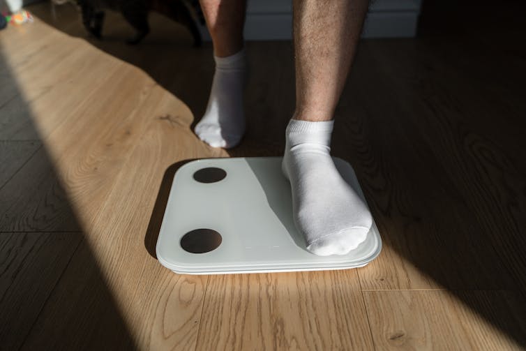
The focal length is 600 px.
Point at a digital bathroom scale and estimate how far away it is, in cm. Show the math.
Pixel: (244, 222)
Opposite edges: (164, 211), (380, 239)
Span in pixels = √((380 - 164)² + (239 - 211)²) = 218 px
Actual span ≈ 30.7 cm
Depth = focal length × actual span / span in pixels = 600 × 30.7 / 218 = 84.5 cm
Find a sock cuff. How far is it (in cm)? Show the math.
Pixel: (309, 132)
Opposite edges: (285, 132), (331, 132)
Span in pixels = 331 - 285 = 46 px
Actual span ≈ 6.9 cm
Depth = focal length × actual span / span in pixels = 600 × 6.9 / 46 = 90.0 cm
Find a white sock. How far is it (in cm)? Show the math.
Pixel: (322, 192)
Opposite edges: (294, 119), (343, 253)
Span in pixels = √((343 - 294)² + (253 - 119)²) = 143 px
Actual span ≈ 19.8 cm
Depth = focal length × actual span / span in pixels = 600 × 19.8 / 143 = 83.1 cm
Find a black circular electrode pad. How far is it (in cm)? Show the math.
Pixel: (201, 241)
Opposite edges: (181, 243), (221, 238)
Span in pixels = √((221 - 181)² + (243 - 238)²) = 40 px
Actual span ≈ 5.5 cm
Depth = focal length × actual span / span in pixels = 600 × 5.5 / 40 = 82.5 cm
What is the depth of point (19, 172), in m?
1.018
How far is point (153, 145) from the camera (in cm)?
109.0
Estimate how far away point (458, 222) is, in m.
0.868
